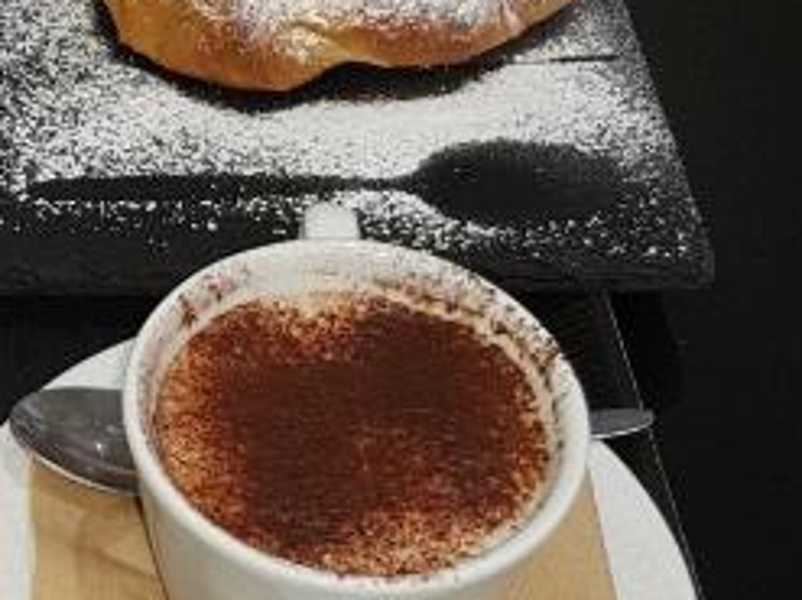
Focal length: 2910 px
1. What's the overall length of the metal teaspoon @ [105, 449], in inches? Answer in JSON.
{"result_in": 5.4}
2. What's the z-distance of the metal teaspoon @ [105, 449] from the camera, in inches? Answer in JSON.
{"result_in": 24.5}
